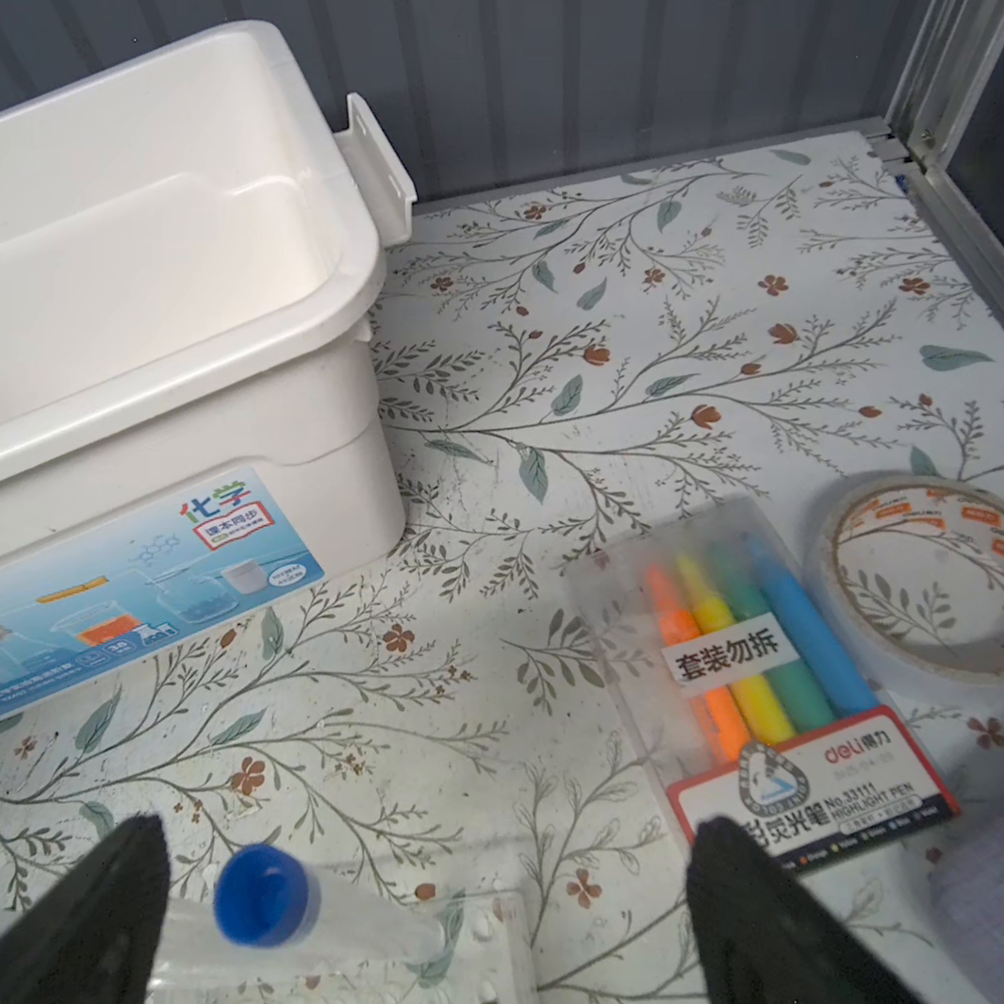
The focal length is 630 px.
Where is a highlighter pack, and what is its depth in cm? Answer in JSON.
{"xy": [755, 715], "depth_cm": 25.2}
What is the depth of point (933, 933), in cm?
21.9
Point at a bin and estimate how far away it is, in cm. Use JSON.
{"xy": [1, 377], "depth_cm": 39.2}
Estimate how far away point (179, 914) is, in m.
0.26
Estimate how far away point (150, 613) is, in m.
0.28
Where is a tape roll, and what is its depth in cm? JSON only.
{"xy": [949, 597], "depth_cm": 27.6}
